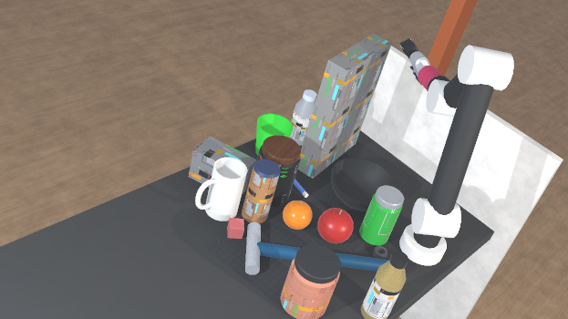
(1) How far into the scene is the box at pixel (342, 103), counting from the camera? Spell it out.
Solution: one hundred thirty-nine centimetres
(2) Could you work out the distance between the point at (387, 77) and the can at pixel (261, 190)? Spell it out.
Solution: sixty-eight centimetres
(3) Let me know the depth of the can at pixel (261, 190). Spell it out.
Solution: one hundred twenty-nine centimetres
